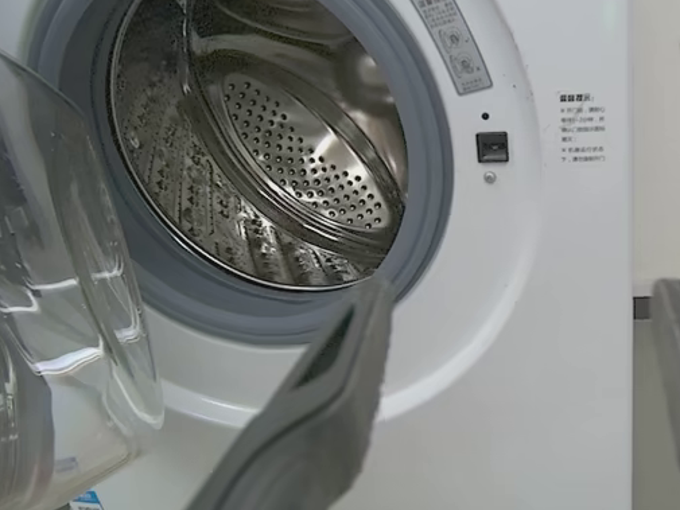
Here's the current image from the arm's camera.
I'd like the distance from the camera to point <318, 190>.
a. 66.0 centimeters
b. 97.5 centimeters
b
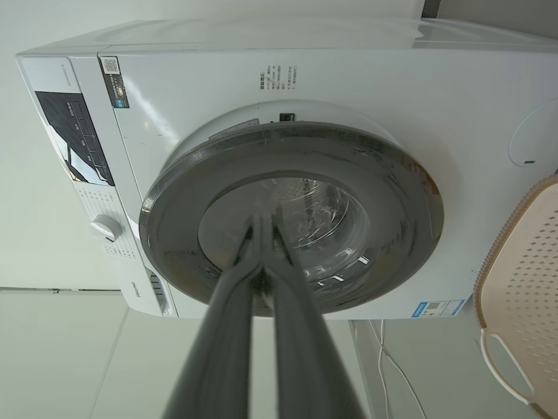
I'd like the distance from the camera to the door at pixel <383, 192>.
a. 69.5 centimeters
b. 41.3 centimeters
b
